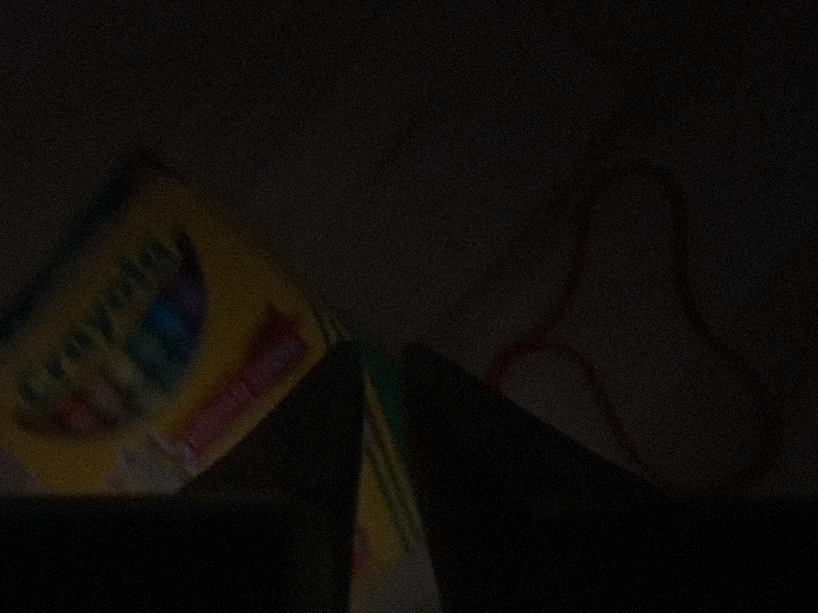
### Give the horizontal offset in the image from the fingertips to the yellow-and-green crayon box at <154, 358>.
Left 48 millimeters.

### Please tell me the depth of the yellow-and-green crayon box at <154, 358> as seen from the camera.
About 141 millimeters.

